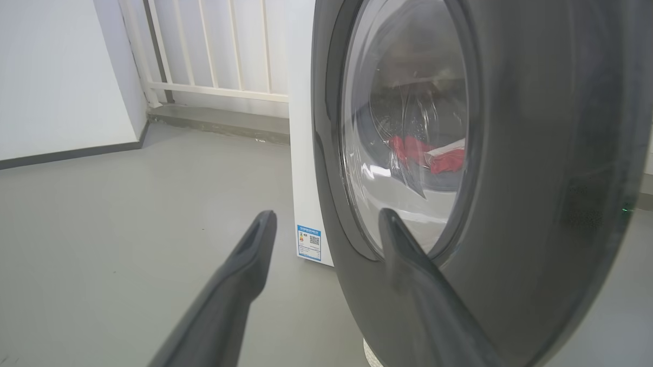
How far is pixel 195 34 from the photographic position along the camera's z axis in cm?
133.4

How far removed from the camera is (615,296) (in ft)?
2.11

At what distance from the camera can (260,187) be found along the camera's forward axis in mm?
1101

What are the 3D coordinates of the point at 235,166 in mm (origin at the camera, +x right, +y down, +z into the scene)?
(-432, -77, 1252)

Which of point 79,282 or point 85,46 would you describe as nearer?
point 79,282

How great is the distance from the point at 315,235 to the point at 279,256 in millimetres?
175

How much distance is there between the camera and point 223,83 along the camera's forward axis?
56.85 inches

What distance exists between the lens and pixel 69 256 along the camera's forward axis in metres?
0.76

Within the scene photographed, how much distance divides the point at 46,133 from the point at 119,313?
49.00 inches

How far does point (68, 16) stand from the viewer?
107.2 centimetres

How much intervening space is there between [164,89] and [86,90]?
391 millimetres

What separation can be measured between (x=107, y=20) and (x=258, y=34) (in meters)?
0.73

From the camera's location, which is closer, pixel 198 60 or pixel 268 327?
pixel 268 327

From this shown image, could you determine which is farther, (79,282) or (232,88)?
(232,88)

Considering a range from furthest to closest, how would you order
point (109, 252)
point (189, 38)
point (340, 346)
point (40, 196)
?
1. point (189, 38)
2. point (40, 196)
3. point (109, 252)
4. point (340, 346)

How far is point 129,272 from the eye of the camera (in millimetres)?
722

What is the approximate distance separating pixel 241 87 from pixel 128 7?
0.74 meters

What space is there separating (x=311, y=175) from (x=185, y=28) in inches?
51.50

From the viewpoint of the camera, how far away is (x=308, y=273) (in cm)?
73.5

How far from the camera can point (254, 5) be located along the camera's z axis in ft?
3.86

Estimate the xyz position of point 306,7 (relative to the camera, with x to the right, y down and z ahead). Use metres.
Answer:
(-0.033, -0.282, 0.410)

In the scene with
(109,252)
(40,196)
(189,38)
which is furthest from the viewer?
(189,38)

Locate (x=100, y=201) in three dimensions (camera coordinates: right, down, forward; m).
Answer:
(-0.881, 0.072, 1.009)
